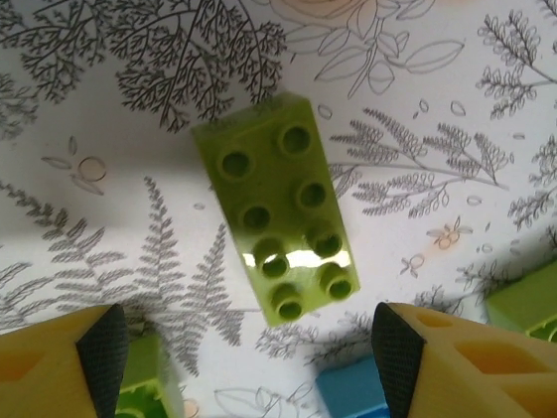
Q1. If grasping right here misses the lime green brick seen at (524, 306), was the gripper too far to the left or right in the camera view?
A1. Left

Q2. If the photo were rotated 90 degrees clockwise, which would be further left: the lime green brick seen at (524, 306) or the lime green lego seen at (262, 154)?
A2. The lime green brick

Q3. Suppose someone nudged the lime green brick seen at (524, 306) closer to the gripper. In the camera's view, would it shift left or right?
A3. Left

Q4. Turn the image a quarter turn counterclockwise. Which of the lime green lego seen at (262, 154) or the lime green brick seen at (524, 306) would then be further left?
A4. The lime green lego

